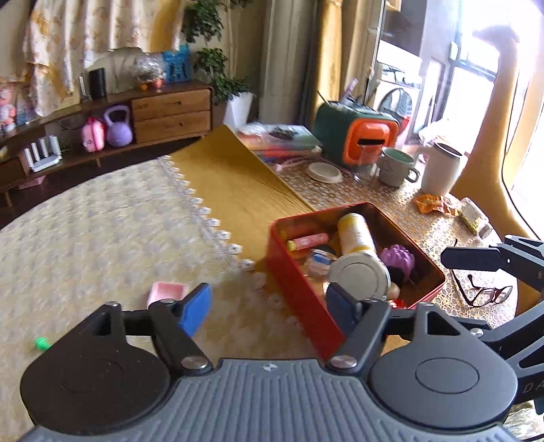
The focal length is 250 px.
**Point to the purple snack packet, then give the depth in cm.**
I don't see a purple snack packet.

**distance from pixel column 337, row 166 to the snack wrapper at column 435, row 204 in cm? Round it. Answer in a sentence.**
As the crow flies, pixel column 337, row 166 to the snack wrapper at column 435, row 204 is 26 cm.

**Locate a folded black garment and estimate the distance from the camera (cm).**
I'd need a view that shows the folded black garment, and this one doesn't.

